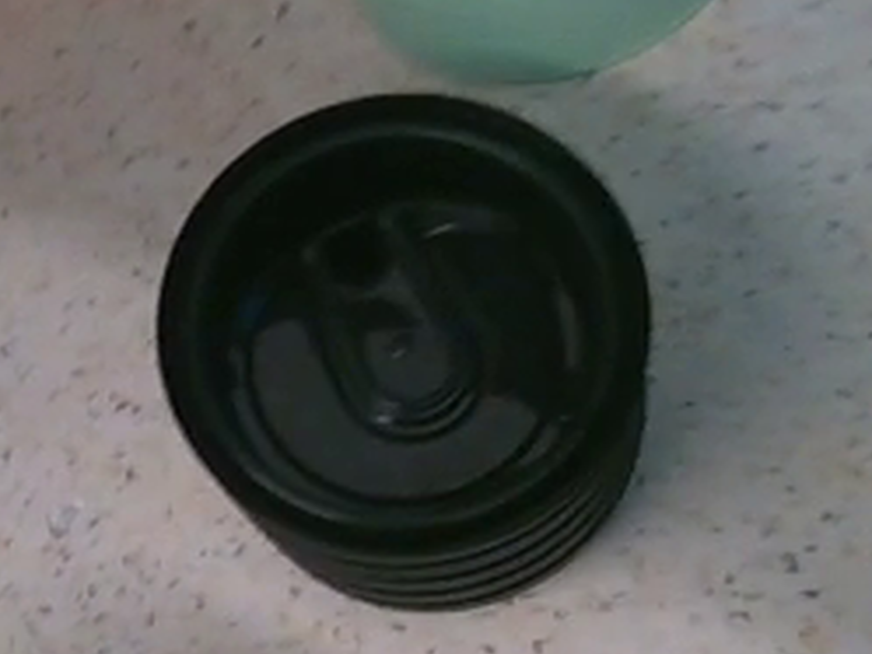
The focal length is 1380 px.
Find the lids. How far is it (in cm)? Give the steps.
Position in the image: (407, 347)
Opposite edges: (248, 512), (587, 173)
Apparent span = √((587 − 248)² + (512 − 173)²) = 479 px
Real span ≈ 8.9 cm
Distance from the camera = focal length × real span / apparent span = 1380 × 8.9 / 479 = 25.6 cm
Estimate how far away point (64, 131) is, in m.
0.379
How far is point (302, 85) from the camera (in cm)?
36.1
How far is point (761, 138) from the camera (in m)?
0.318
